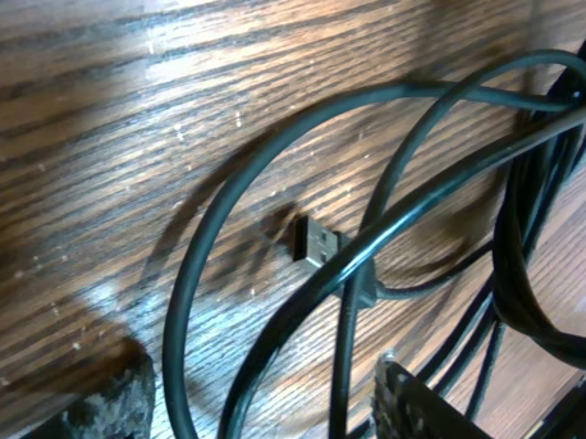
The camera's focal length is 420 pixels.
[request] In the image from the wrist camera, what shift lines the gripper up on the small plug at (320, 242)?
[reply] Right 14 mm, up 22 mm
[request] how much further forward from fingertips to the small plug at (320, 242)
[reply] 25 mm
